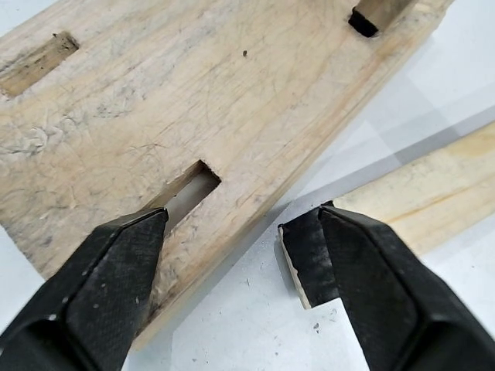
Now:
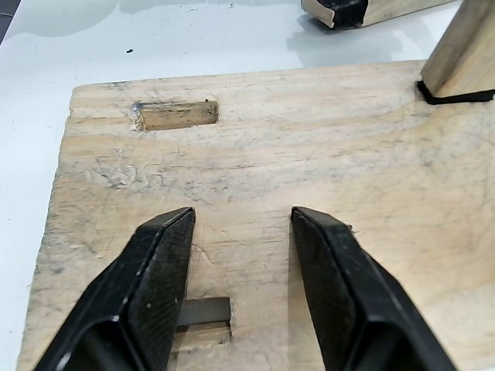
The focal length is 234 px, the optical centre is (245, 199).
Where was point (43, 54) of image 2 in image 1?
out of view
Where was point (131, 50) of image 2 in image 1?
out of view
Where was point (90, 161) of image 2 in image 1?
out of view
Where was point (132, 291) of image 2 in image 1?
on the gripper
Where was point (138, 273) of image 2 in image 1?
on the gripper
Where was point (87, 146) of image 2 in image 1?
out of view
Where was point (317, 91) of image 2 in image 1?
out of view
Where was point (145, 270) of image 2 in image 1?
on the gripper
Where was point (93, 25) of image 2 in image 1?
out of view
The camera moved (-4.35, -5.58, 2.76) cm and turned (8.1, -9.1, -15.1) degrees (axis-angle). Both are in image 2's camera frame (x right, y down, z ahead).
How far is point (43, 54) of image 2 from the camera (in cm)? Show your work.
Same point in image 1: out of view, so can't triangulate
Estimated depth: about 16.7 cm
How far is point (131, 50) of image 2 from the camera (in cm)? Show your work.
Same point in image 1: out of view, so can't triangulate
Estimated depth: about 16.8 cm
